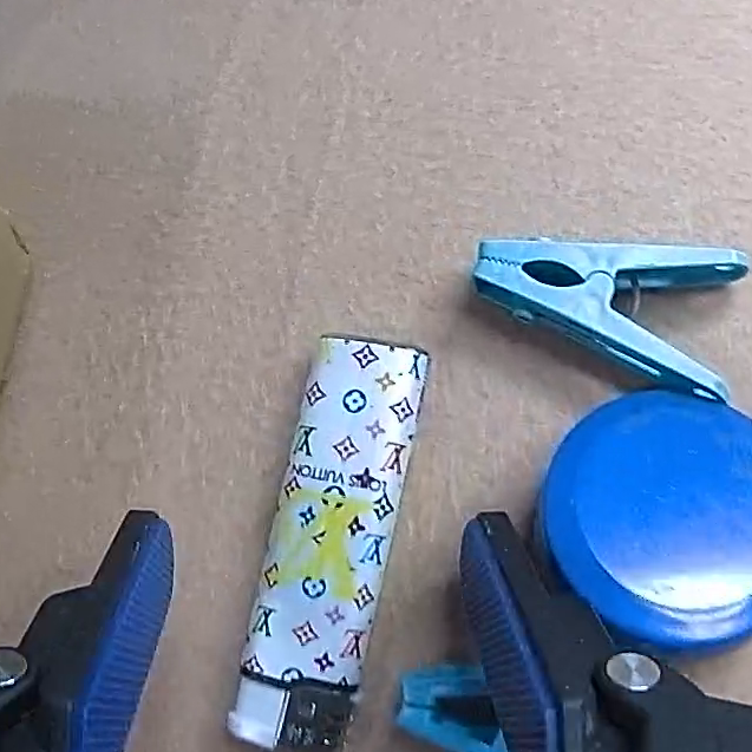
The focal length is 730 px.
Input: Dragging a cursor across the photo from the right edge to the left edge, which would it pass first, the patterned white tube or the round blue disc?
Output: the round blue disc
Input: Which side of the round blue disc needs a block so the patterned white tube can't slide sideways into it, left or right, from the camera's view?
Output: left
